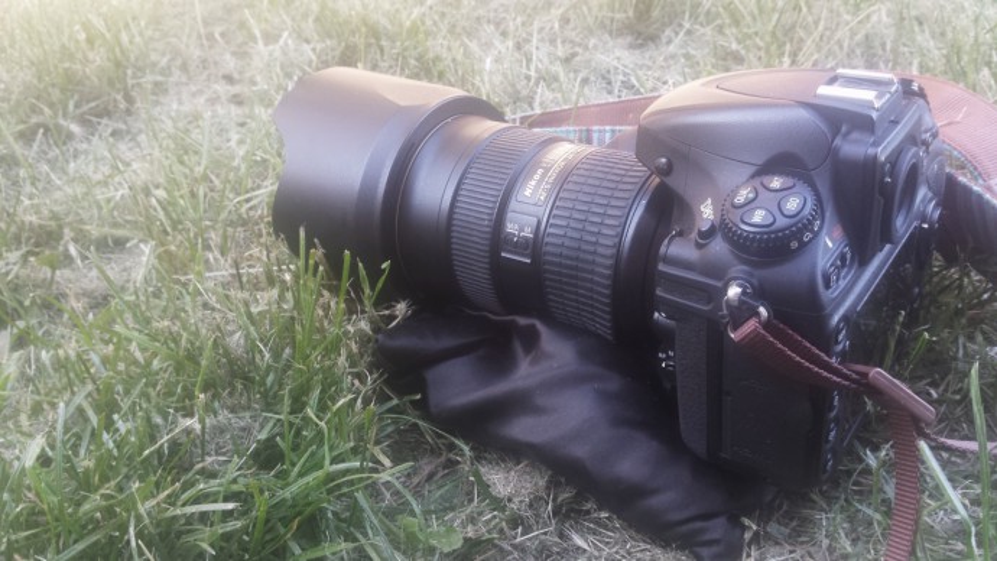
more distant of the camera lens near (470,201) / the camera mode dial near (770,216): the camera lens
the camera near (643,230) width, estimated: 13.1 centimeters
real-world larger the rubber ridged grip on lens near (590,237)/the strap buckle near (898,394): the rubber ridged grip on lens
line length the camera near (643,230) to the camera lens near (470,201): 8.5 centimeters
